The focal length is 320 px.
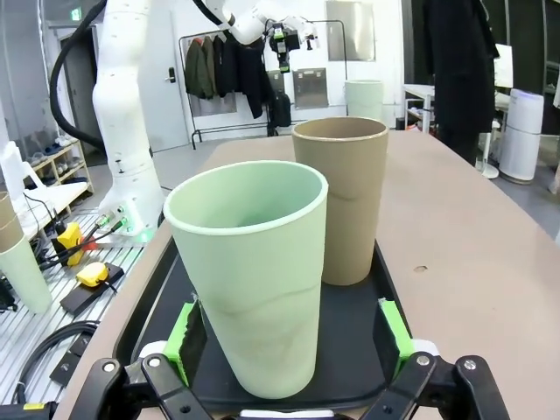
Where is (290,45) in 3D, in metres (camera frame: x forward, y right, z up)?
(0.804, 0.019, 0.486)

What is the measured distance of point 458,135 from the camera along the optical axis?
1904 mm

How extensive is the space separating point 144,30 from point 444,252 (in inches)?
28.59

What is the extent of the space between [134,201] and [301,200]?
2.017 ft

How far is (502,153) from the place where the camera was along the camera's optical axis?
2.498 meters

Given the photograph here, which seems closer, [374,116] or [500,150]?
[374,116]

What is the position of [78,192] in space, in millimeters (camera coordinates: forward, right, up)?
(901, -684, 83)

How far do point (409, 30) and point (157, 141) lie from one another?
3611 millimetres

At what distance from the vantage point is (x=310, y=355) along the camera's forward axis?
207 mm

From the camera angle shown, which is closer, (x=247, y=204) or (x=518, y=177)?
(x=247, y=204)

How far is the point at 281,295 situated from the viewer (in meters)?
0.153

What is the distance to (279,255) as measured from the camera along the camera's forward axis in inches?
5.44

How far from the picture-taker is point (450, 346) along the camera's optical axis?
0.781 ft

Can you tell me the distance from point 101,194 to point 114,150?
8.512 feet

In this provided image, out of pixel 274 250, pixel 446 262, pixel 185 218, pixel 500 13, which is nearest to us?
pixel 274 250

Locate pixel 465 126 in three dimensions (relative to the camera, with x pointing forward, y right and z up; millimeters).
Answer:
(1787, 1180, 597)

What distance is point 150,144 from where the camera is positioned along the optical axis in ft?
12.798

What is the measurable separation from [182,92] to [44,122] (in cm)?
177.2

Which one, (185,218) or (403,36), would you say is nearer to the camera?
(185,218)

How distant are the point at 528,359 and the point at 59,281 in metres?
0.827

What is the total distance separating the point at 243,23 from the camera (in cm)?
85.7

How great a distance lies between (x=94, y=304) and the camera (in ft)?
1.713

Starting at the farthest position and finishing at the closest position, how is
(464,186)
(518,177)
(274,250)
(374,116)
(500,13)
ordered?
(500,13)
(518,177)
(374,116)
(464,186)
(274,250)
